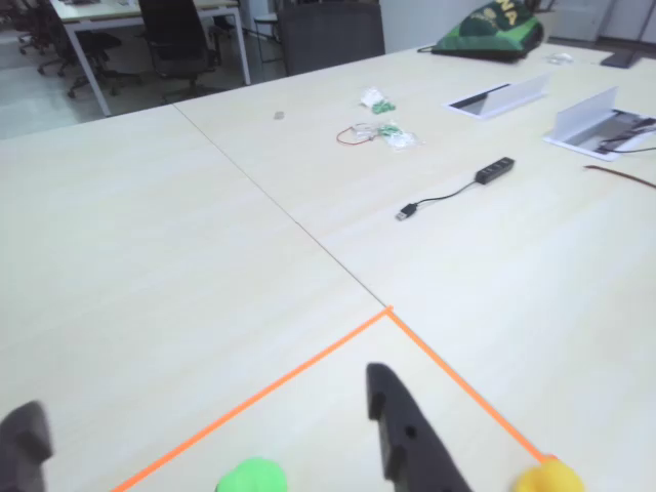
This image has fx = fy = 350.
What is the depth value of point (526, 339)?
40.4 centimetres.

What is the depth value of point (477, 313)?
44.1 centimetres.

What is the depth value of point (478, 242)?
53.9 centimetres.

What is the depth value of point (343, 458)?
32.7 centimetres.

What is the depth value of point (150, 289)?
49.4 centimetres.

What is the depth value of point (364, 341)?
42.3 centimetres.

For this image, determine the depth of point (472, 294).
46.6 centimetres.

